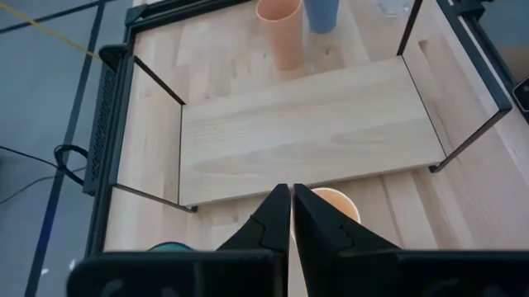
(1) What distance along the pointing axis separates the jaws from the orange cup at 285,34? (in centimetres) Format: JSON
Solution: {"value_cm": 41.5}
